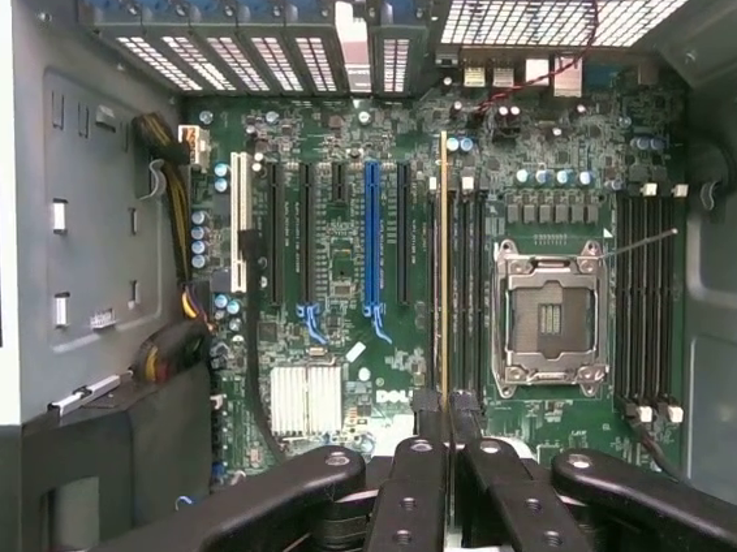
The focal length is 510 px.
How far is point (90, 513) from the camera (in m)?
0.202
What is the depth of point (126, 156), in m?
0.261
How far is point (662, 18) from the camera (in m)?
0.259
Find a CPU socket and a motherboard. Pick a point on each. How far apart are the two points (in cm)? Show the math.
CPU socket: pixel (547, 297), depth ~ 33.2 cm
Motherboard: pixel (533, 180), depth ~ 33.2 cm
Difference in the image plane ~ 7.6 cm
Depth difference = 33.2 - 33.2 = 0.0 cm
Total distance = sqrt(difference in the image plane**2 + depth difference**2) = sqrt(7.6**2 + 0.0**2) = 7.6 cm
